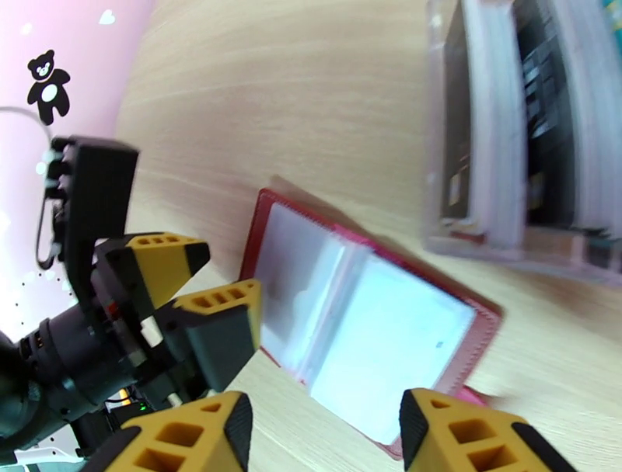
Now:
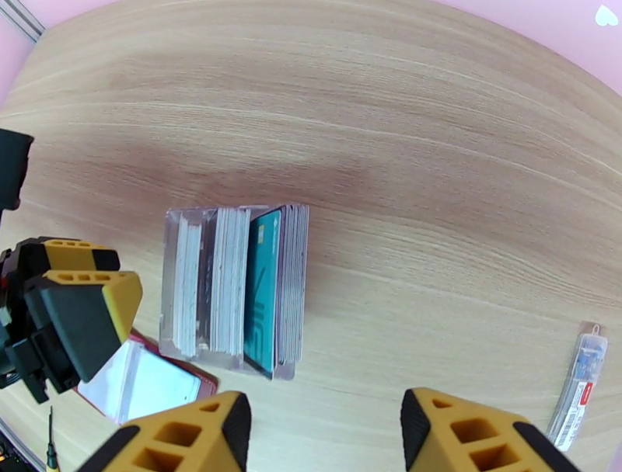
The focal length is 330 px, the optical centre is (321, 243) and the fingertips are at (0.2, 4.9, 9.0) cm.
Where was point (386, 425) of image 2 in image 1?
out of view
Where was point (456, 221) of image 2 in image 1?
out of view
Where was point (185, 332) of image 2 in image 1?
[503, 201]
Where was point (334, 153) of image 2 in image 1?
out of view
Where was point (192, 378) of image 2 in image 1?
[460, 307]
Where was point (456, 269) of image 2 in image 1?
out of view
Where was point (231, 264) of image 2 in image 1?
[590, 42]
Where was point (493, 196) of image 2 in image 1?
out of view
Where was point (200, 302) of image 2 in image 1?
[523, 140]
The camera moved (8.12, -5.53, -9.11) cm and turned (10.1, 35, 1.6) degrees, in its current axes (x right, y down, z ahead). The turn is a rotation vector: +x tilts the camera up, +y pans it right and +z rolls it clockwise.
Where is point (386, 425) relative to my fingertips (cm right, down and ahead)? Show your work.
Match in image 1: out of view, so can't triangulate
Estimated depth ≈ 23.0 cm
Right of the camera ≈ 5.2 cm
Down from the camera ≈ 14.7 cm
Offset = (right, down, depth) − fingertips = (5.2, 14.7, 23.0) − (0.2, 4.9, 9.0) = (5.0, 9.8, 14.0) cm
Would closing now pinch that exact spot? no
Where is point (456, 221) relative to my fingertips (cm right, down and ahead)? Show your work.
Match in image 1: out of view, so can't triangulate
Estimated depth ≈ 24.8 cm
Right of the camera ≈ 10.8 cm
Down from the camera ≈ -1.8 cm
Offset = (right, down, depth) − fingertips = (10.8, -1.8, 24.8) − (0.2, 4.9, 9.0) = (10.6, -6.7, 15.8) cm
Would closing now pinch that exact spot? no
